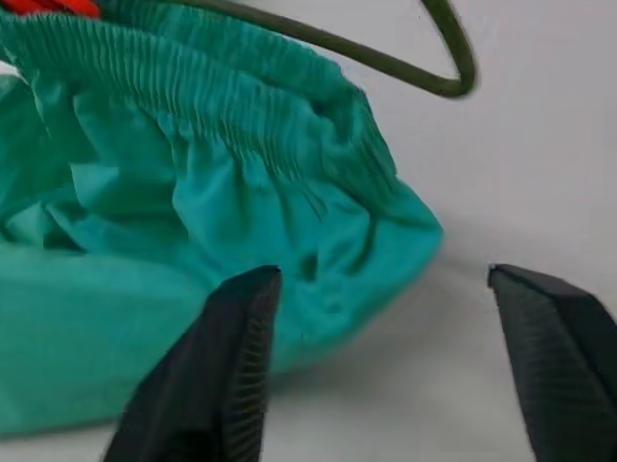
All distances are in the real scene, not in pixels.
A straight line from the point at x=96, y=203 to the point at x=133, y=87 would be 46 mm long.
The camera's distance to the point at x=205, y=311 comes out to 76 mm.
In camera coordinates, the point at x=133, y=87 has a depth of 167 mm.
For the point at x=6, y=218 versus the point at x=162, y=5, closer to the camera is the point at x=162, y=5.
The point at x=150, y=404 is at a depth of 63 mm.
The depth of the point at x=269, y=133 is 155 mm.
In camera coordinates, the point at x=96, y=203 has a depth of 184 mm.
